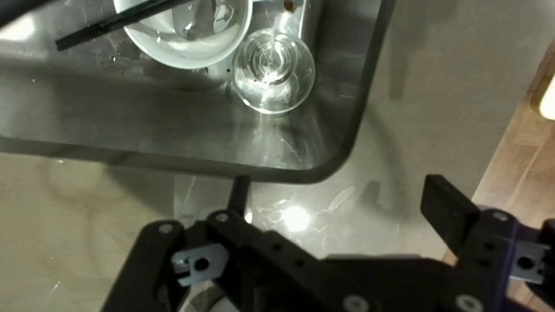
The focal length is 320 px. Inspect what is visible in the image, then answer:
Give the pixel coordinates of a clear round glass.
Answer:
(273, 71)

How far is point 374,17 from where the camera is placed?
0.192 m

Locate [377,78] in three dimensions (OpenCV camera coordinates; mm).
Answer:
(57, -46, 185)

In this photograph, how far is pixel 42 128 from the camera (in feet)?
0.788

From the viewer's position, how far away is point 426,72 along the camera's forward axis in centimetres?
18.4

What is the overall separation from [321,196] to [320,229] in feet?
0.093

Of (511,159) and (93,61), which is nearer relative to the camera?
(93,61)

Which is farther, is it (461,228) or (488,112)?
(488,112)

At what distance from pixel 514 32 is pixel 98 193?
267mm

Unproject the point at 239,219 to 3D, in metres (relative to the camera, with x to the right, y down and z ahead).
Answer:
(-0.014, 0.022, 0.113)

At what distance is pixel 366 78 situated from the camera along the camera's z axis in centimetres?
19.4

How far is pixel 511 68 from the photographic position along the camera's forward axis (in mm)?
184

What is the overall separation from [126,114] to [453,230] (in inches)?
10.68

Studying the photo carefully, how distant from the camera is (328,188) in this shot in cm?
21.6

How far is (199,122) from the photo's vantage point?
299 mm

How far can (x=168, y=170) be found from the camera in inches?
8.12

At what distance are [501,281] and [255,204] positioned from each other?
0.520 feet

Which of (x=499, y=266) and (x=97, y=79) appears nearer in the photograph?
(x=499, y=266)
